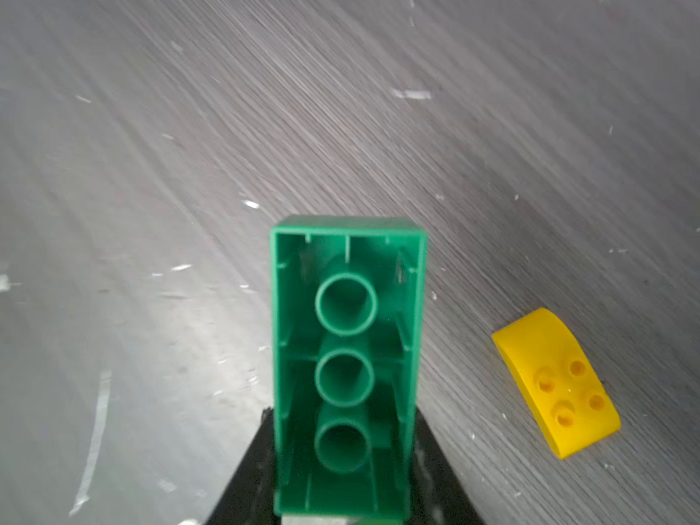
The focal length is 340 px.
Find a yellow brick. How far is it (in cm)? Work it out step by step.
Pixel: (558, 382)
Endpoints: (525, 398), (589, 363)
Size in the image = sqrt((589 - 525)**2 + (398 - 363)**2) = 73 px
Physical size ~ 3.3 cm
Depth = focal length * physical size / size in the image = 340 * 3.3 / 73 = 15.4 cm
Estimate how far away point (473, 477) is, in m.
0.18
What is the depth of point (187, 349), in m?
0.20
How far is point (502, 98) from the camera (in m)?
0.20
